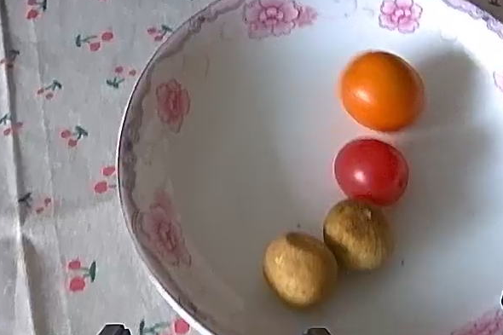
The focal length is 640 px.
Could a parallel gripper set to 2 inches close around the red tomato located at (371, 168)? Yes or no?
yes

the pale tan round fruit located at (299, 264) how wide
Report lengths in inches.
0.9 inches

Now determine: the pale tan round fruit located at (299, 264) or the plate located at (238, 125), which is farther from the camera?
the plate

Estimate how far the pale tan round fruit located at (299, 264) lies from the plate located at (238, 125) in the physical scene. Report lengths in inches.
3.1 inches

